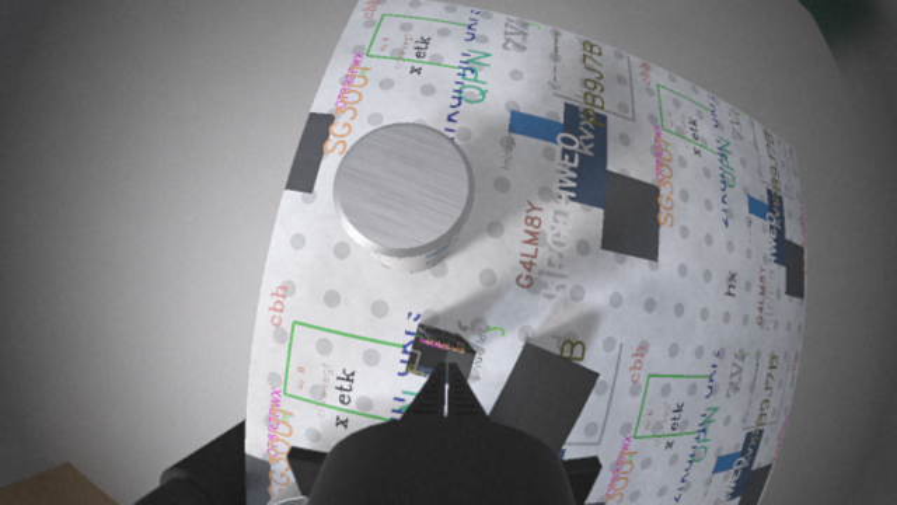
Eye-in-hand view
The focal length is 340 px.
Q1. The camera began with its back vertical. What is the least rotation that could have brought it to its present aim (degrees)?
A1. 82°.

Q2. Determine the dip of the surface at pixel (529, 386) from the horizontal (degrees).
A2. 90°.

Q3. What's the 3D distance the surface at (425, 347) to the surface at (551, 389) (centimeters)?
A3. 8.9 cm.

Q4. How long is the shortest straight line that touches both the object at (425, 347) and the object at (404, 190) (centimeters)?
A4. 4.0 cm.

